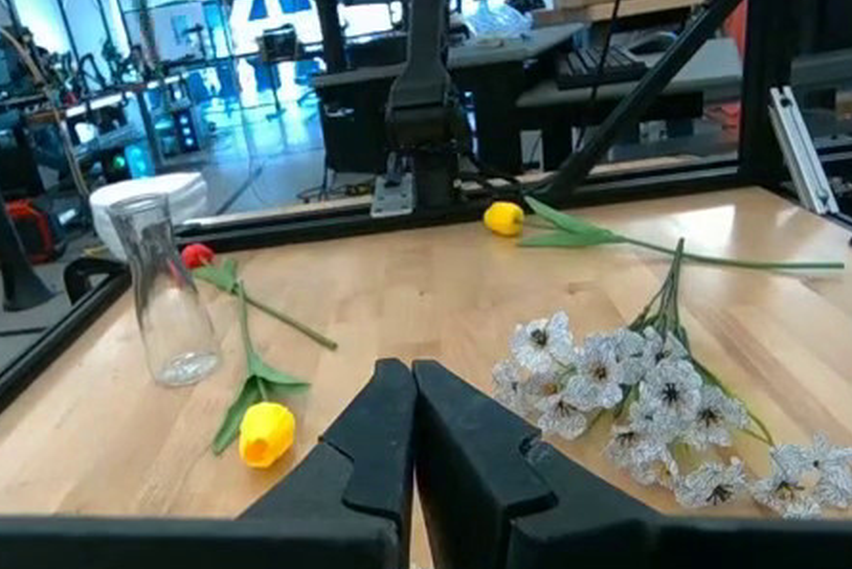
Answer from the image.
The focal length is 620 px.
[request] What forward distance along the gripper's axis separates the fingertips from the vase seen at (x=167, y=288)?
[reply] That'd be 35.8cm.
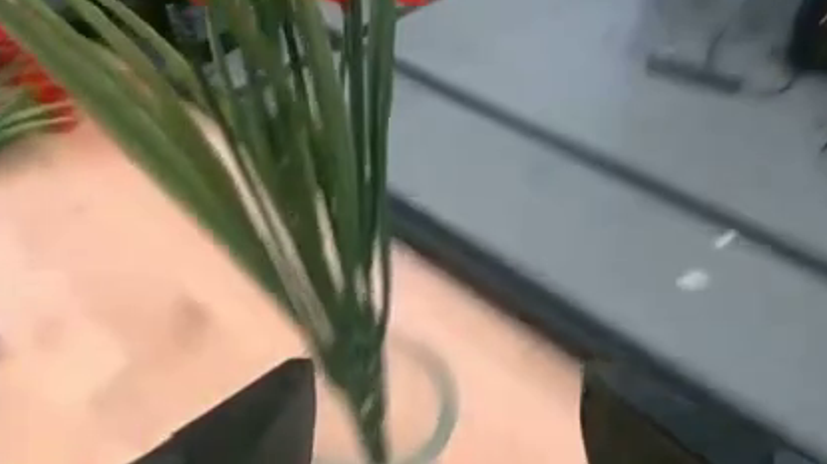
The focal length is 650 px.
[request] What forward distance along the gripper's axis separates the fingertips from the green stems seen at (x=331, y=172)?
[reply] That'd be 3.2cm.
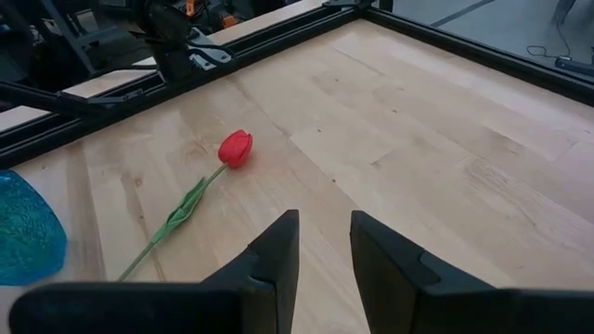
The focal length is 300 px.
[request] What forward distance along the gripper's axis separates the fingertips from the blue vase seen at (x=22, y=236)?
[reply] That'd be 12.3cm.
